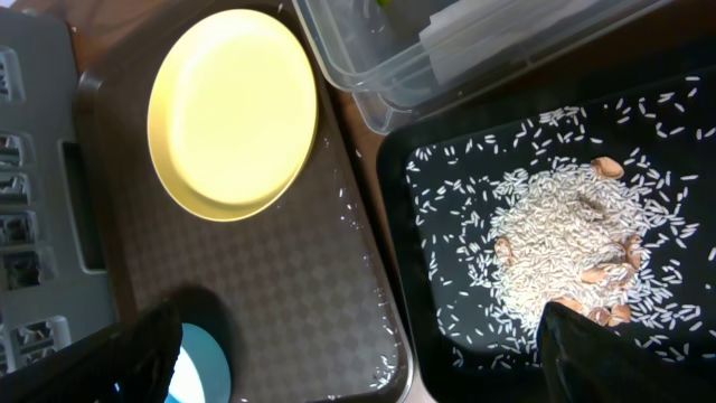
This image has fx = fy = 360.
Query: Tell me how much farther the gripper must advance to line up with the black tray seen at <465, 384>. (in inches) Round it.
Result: 4
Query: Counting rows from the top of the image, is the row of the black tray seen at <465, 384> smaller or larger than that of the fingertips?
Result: larger
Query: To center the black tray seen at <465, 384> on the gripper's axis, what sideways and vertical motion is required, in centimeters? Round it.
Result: right: 8, then down: 15
